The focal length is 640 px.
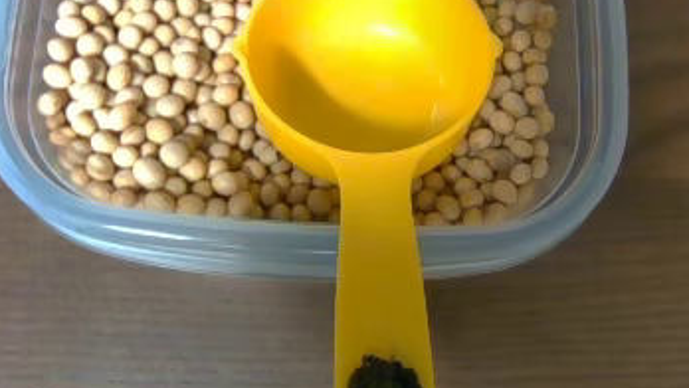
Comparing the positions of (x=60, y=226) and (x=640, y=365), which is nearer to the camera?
(x=60, y=226)

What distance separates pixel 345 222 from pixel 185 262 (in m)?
0.040

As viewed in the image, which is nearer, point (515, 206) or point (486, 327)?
point (515, 206)

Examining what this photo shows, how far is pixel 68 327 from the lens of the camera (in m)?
0.217

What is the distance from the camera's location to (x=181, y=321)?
0.219m

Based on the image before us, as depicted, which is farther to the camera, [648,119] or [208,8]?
[648,119]

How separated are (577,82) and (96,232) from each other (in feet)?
0.421

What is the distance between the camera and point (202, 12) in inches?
7.55

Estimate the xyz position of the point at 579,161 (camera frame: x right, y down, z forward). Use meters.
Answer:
(0.060, -0.008, 0.162)

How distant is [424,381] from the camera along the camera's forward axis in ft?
0.453

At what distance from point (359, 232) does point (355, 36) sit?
6.9 centimetres

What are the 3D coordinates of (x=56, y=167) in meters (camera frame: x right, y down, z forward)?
(-0.071, -0.007, 0.162)

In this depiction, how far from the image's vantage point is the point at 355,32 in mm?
189

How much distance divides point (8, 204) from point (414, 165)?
0.496ft

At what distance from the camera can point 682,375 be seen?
220 millimetres

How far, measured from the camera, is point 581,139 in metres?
0.164

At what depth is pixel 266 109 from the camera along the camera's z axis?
0.528 ft

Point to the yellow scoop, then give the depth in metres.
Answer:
(375, 60), 0.189 metres
